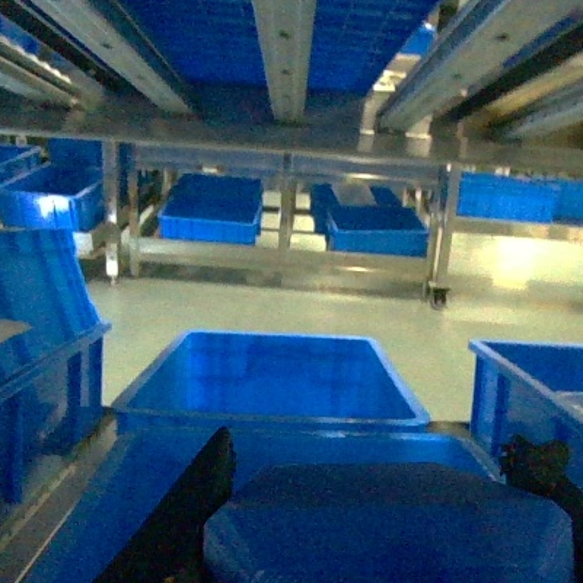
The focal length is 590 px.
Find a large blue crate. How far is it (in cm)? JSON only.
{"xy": [216, 378], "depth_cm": 98.3}
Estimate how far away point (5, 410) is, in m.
0.633
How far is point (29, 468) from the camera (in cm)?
70.6
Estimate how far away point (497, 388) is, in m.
0.884
